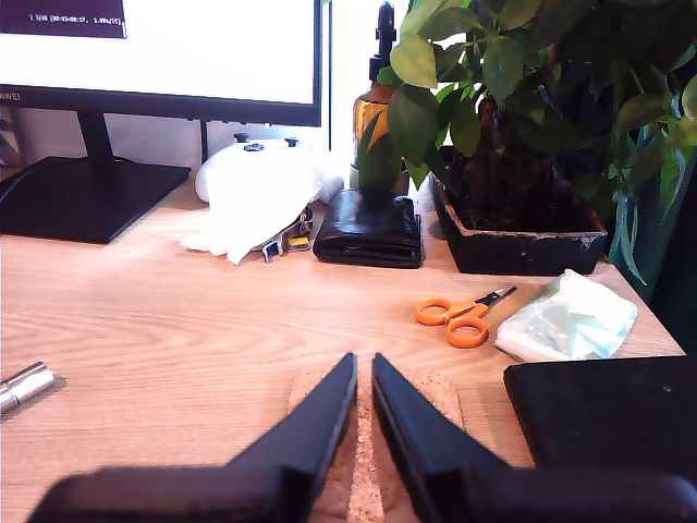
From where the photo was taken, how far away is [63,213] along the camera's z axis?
48.0 cm

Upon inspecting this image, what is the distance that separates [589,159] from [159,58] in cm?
36.7

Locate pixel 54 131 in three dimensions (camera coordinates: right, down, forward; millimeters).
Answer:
(-357, -156, 593)

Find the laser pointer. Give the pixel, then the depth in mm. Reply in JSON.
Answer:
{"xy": [23, 387], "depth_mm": 282}

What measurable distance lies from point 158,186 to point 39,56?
0.165 m

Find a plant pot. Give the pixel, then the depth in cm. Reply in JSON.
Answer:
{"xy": [518, 241], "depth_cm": 39.6}

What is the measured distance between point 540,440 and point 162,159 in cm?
52.4

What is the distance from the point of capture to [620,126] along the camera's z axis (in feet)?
1.206

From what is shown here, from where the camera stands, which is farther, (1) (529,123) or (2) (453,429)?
(1) (529,123)

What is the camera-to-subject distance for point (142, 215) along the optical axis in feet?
1.624

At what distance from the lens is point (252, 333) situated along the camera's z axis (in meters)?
0.345

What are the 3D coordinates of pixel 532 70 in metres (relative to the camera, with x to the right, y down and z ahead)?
(0.131, -0.142, 0.368)

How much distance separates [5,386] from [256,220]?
218mm

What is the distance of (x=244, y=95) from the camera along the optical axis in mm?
399

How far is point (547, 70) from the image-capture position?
362mm

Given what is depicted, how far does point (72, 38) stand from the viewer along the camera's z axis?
397 mm

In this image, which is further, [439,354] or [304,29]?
[304,29]

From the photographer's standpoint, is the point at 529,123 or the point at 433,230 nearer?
the point at 529,123

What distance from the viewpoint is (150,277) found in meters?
0.402

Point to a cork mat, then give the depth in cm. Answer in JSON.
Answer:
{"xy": [436, 393], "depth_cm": 29.5}

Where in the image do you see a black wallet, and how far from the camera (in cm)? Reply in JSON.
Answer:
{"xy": [368, 230], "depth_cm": 42.4}
